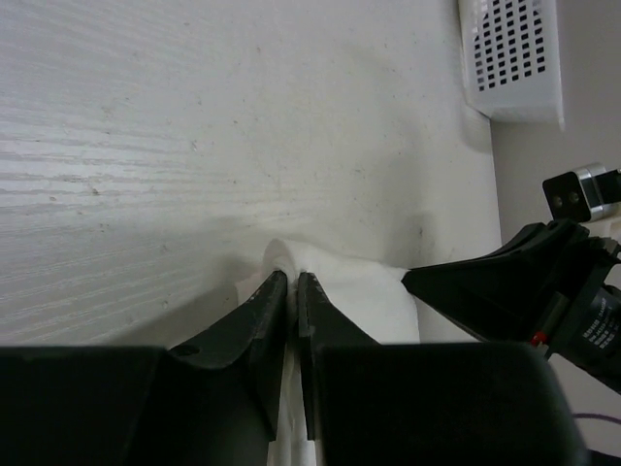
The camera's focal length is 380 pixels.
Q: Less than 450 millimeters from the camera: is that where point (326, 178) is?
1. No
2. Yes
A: 2.
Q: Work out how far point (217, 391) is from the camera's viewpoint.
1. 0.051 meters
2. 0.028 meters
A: 1.
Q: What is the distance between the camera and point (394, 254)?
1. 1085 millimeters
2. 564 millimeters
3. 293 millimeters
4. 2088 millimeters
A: 3.
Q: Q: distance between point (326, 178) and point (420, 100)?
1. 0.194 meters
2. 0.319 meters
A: 1.
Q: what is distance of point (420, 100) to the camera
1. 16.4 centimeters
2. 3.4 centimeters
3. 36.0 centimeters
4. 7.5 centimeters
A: 3.
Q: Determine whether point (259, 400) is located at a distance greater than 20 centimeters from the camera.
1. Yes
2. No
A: 2.
